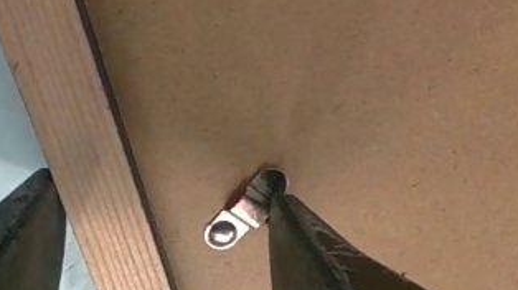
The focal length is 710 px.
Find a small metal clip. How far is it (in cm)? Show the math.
Position in the image: (243, 215)
Edge pixels: (213, 248), (283, 171)
Size in pixels = sqrt((283 - 213)**2 + (248 - 171)**2) = 104 px
Actual size ~ 2.4 cm
Depth = focal length * actual size / size in pixels = 710 * 2.4 / 104 = 16.4 cm
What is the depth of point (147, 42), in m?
0.14
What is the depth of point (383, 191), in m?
0.16
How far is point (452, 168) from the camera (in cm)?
16.2
